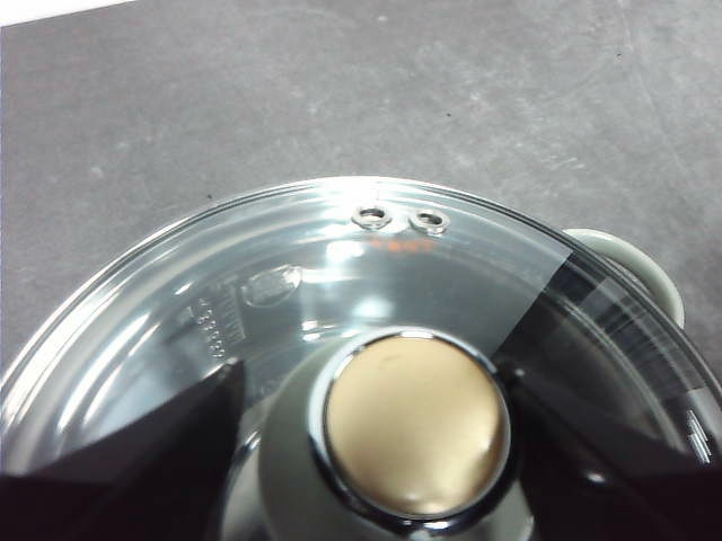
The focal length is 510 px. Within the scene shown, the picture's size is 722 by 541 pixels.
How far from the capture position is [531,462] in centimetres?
10.6

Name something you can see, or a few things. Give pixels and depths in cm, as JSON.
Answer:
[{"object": "knob", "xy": [415, 427], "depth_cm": 10.8}, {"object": "lid", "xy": [282, 303], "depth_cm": 21.0}]

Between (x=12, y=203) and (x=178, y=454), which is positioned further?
(x=12, y=203)

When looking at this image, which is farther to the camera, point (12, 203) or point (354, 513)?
point (12, 203)

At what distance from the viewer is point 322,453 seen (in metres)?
0.106

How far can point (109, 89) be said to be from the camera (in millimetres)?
458

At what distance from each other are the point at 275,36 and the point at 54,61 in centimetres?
20.7

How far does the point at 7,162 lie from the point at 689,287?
0.528m

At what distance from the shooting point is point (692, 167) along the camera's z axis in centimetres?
45.6

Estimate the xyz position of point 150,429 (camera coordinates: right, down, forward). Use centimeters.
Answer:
(-3.9, 2.9, 9.2)

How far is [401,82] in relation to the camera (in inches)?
19.50

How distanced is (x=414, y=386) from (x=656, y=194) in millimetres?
404

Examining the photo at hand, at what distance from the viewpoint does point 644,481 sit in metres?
0.072

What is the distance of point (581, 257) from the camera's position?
0.683 feet

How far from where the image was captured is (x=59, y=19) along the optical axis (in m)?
0.515

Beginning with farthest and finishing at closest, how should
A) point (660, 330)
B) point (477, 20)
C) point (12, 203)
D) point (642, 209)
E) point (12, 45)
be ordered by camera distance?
point (477, 20)
point (12, 45)
point (642, 209)
point (12, 203)
point (660, 330)

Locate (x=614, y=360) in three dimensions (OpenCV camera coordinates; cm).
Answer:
(9.3, 3.4, 19.7)

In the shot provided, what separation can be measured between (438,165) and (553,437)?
36.1 centimetres
